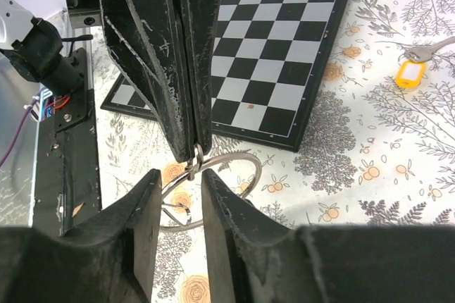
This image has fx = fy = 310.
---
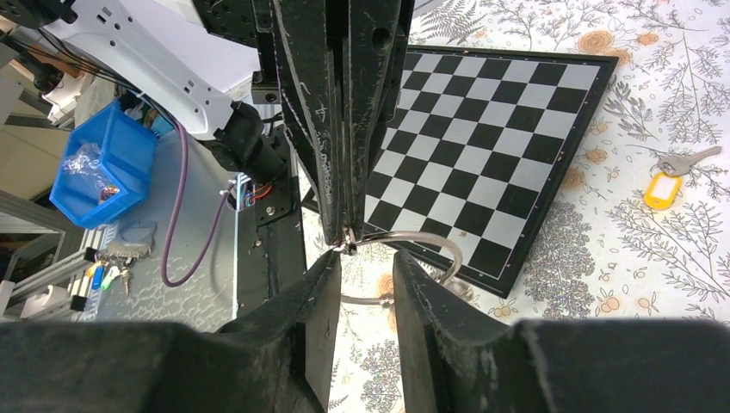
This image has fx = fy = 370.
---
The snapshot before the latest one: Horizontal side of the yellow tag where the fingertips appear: left
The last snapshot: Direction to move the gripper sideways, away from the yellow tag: left.
